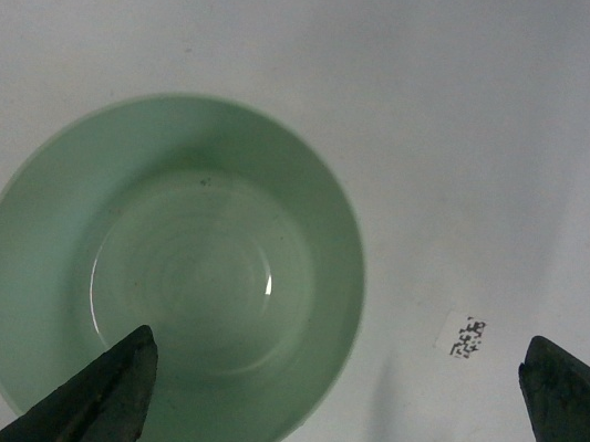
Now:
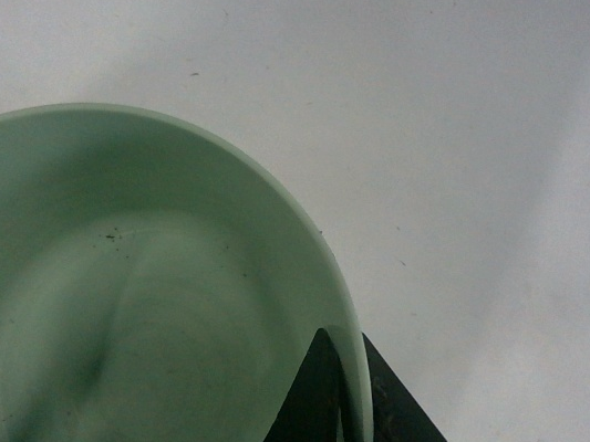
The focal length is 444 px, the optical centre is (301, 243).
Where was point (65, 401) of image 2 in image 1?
[105, 276]
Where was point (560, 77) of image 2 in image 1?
[468, 44]
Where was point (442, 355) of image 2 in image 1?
[376, 248]
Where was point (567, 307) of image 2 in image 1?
[472, 214]
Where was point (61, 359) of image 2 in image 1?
[102, 248]
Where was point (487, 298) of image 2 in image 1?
[410, 208]
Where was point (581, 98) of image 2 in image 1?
[485, 60]
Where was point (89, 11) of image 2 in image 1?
[111, 9]
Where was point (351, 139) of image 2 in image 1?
[306, 95]
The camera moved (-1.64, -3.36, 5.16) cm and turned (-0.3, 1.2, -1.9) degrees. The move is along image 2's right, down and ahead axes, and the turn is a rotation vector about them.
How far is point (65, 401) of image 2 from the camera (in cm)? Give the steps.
In image 1: (105, 276)
Lens distortion: small
Corrected for the turn = (105, 276) rotated by (0.3, -1.2, 1.9) degrees = (93, 267)
Shift in y = 267 - 401 = -134 px
Pixels from centre = 267 - 243 = 24 px
Depth = (focal length * move down - pixels from centre * move ahead) / shift = (444 * (-3.36) - 24 * 5.16) / (-134) = (-1491.84 - 123.84) / (-134) = -1615.68 / (-134) = 12.1 cm
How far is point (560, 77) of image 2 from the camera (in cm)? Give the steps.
In image 1: (468, 44)
Lens distortion: small
Corrected for the turn = (468, 44) rotated by (0.3, -1.2, 1.9) degrees = (464, 48)
Shift in x = 464 - 560 = -96 px
Pixels from centre = 464 - 301 = 163 px
Depth = (focal length * move right - pixels from centre * move ahead) / shift = (444 * (-1.64) - 163 * 5.16) / (-96) = (-728.16 - 841.08) / (-96) = -1569.24 / (-96) = 16.3 cm
